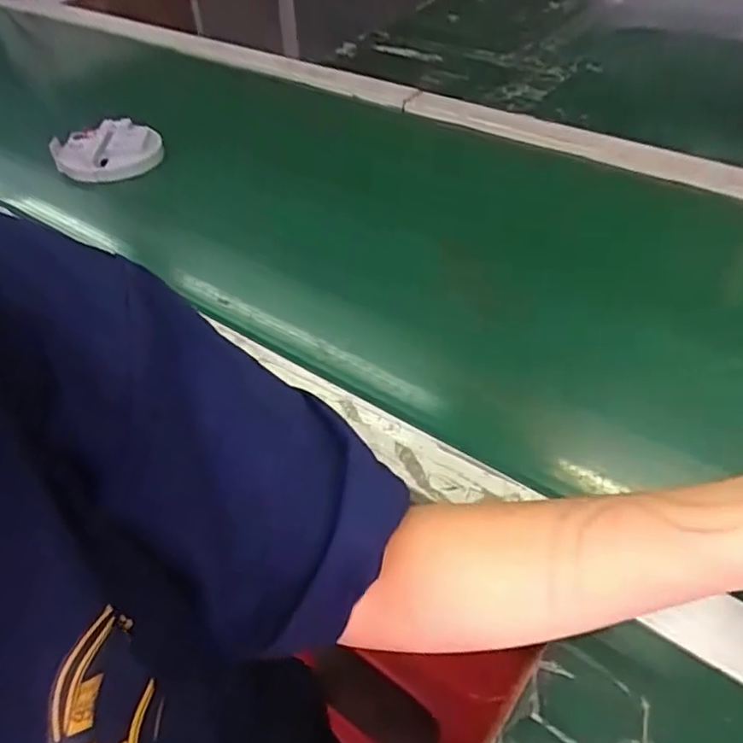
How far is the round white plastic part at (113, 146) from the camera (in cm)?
67.7
